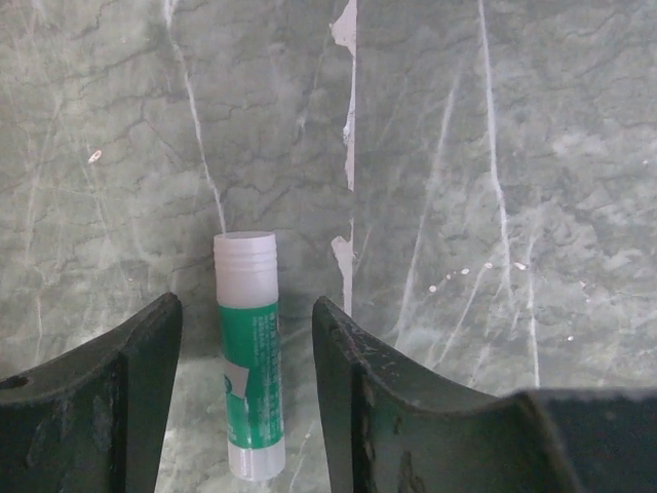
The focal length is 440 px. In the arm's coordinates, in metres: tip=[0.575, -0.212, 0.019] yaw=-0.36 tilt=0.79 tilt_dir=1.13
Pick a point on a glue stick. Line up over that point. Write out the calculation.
Glue stick: at (245, 251)
Where the gripper would land: (246, 301)
Gap right in the image ≈ -0.002 m
Gap up in the image ≈ 0.019 m
Image right, in the arm's axes = (cos(yaw), sin(yaw)) = (cos(-0.36), sin(-0.36)) = (0.936, -0.352)
Image up, in the arm's axes = (-sin(yaw), cos(yaw)) = (0.352, 0.936)
Move = gap right * image right + gap up * image up = -0.002 * (0.936, -0.352) + 0.019 * (0.352, 0.936) = (0.005, 0.018) m
New position = tip + move = (0.575, -0.212) + (0.005, 0.018) = (0.580, -0.194) m
Distance to move = sqrt(0.005^2 + 0.018^2) = 0.019 m
Lined up before the move (within 0.02 m)? 0.019 < 0.02, so yes
